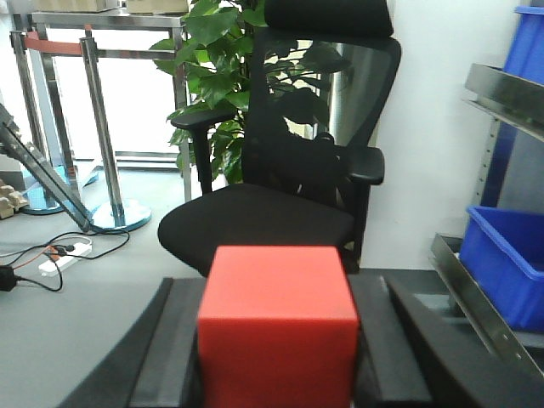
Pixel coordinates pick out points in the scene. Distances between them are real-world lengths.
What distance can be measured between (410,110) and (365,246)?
51.0cm

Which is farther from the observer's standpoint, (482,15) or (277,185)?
(277,185)

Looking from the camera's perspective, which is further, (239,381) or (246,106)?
(246,106)

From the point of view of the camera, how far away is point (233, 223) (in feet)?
3.87

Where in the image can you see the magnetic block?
[277,327]

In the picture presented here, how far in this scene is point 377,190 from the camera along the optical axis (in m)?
1.43

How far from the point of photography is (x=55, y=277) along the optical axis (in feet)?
5.44

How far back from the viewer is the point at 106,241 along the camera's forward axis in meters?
1.91

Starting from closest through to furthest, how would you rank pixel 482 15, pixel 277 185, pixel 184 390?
pixel 184 390 < pixel 482 15 < pixel 277 185

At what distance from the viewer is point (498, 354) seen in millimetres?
986

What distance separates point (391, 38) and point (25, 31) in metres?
1.86

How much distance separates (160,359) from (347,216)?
1197 mm

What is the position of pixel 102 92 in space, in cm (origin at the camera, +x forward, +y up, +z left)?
(179.5, 40.9, 71.6)

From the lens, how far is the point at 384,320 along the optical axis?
8.4cm

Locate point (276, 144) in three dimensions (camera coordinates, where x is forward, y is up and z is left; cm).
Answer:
(137.2, 14.6, -1.8)

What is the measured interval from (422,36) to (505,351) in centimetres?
86.0

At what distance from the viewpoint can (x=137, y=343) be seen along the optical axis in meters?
0.08

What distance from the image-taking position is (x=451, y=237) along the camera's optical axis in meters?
1.32
